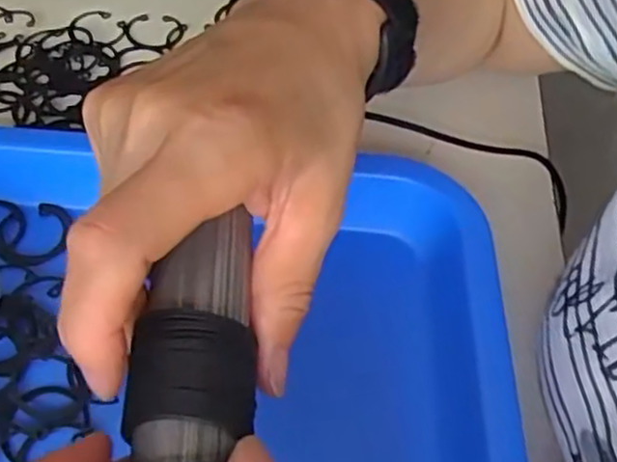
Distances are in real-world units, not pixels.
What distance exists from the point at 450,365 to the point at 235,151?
0.557ft

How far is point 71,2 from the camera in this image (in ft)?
1.509

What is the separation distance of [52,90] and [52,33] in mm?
54

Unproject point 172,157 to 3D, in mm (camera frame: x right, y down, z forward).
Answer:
(-33, -18, 172)

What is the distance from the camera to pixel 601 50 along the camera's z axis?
0.328 metres

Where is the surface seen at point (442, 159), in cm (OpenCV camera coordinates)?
(7.4, -4.0, 40.3)

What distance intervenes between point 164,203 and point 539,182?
0.271 metres

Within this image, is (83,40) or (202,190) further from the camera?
(83,40)

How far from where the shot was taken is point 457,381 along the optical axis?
1.001 feet

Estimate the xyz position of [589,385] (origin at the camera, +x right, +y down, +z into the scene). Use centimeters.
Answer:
(9.4, 5.2, 24.7)

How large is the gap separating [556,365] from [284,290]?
12.0 centimetres

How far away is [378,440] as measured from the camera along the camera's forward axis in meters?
0.298

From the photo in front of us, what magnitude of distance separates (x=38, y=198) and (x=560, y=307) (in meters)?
0.250

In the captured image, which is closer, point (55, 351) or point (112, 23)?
point (55, 351)

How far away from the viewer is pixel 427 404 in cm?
30.2

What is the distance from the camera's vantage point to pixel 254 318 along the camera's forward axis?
20.5cm

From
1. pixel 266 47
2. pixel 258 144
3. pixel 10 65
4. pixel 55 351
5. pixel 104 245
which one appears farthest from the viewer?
pixel 10 65

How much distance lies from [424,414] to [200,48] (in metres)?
0.179

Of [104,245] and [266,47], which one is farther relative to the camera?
[266,47]

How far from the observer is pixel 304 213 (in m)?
0.211

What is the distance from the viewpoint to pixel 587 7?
317 millimetres

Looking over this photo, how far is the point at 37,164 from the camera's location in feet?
1.132

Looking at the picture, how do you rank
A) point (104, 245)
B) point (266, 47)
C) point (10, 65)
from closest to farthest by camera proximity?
point (104, 245)
point (266, 47)
point (10, 65)
